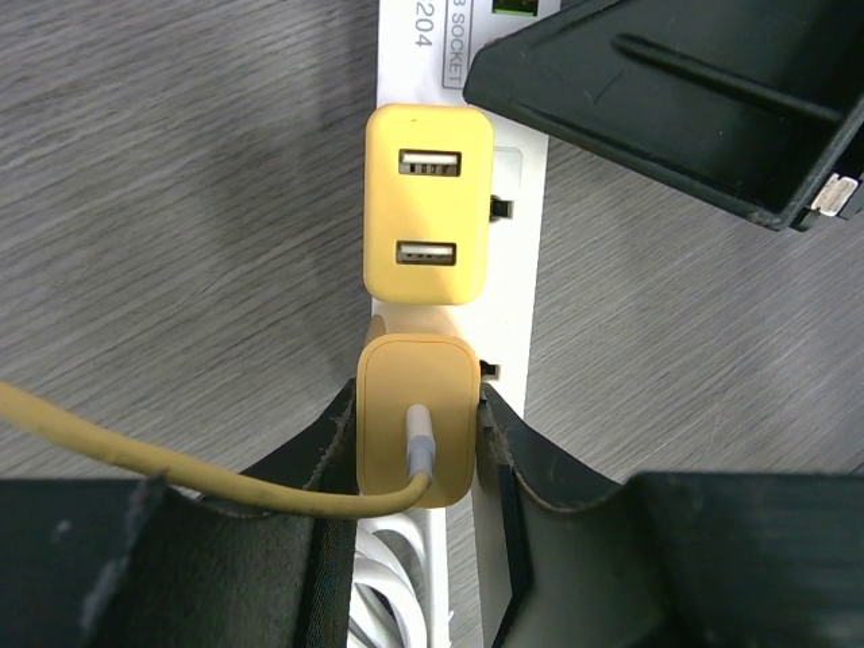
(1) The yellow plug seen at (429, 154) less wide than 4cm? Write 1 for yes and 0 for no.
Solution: 1
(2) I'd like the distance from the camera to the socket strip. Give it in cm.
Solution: Somewhere near 13.9cm.
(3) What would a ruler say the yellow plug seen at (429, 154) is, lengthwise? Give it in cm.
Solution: About 4.1cm.
